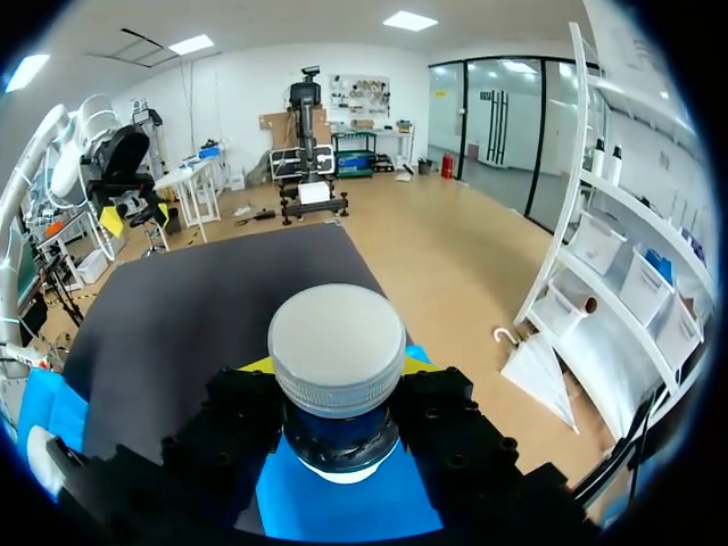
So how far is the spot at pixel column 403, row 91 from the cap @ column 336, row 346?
4.9 m

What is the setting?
a lab or workshop room

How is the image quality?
The scene is brightly lit and fairly clear, with strong fisheye distortion and dark corners.

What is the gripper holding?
a bottle or jar with a white lid

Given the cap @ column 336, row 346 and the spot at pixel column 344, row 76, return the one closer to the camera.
The cap @ column 336, row 346

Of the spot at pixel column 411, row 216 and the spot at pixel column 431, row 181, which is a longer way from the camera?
The spot at pixel column 431, row 181

